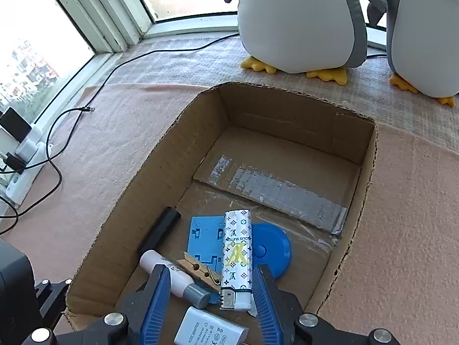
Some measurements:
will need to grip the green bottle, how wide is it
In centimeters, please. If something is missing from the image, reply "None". None
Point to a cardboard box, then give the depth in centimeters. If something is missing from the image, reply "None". (143, 183), 21.8 cm
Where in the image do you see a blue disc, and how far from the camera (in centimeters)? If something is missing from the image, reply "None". (272, 249), 19.3 cm
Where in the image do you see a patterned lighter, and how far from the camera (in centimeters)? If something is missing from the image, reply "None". (237, 257), 18.5 cm
